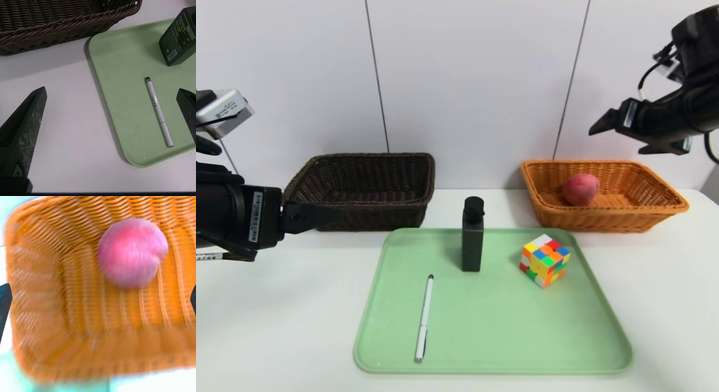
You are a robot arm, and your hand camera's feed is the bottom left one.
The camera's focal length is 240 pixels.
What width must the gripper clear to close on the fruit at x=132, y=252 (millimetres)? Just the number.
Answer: 68
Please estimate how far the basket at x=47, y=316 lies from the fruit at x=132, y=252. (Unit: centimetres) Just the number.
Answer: 12.8
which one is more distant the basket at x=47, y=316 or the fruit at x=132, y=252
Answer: basket
